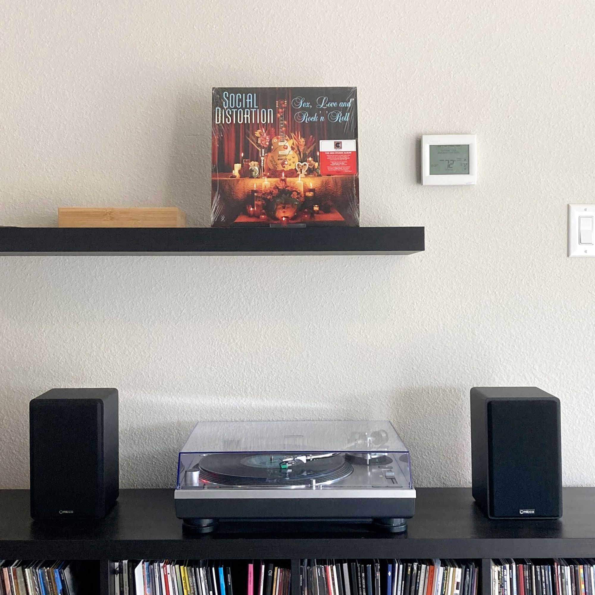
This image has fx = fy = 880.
Which is bigger in real life, the black bookshelf speaker @ column 516, row 452 or the clear acrylic lid?

the clear acrylic lid

Which is bigger in real life, the turntable or the wooden box on shelf?

the turntable

Quick question, how long is the black vinyl record on platter @ column 270, row 469?

0.29 metres

I'm about to grab the black bookshelf speaker @ column 516, row 452. How wide is it?

0.18 metres

Camera-to-wooden box on shelf range?

1.78 metres

